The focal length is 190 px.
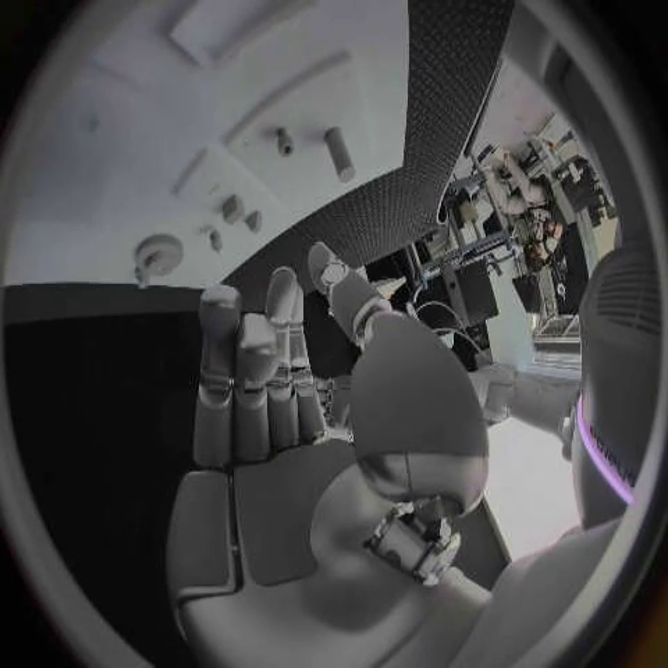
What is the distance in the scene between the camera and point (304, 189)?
0.669 feet

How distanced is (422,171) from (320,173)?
0.592ft

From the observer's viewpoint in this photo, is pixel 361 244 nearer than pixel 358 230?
No

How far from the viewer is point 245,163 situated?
13.4 cm

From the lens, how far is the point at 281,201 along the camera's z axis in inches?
8.20

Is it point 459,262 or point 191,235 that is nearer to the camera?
point 191,235

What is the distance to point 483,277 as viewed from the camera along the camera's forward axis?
0.896 meters

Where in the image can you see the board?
(125, 155)

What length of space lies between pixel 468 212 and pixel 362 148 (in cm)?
130.6

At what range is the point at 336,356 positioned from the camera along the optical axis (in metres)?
2.459

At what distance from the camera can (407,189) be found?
280 millimetres

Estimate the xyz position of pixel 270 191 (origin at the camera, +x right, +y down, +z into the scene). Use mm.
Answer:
(-67, -129, 183)

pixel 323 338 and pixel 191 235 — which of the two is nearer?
pixel 191 235

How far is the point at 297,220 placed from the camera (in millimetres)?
263

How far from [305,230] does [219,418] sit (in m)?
0.288

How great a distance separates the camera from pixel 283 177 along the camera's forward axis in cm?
17.1

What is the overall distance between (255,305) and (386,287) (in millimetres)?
1019

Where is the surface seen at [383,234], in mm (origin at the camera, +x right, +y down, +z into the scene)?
(138, -199, 437)
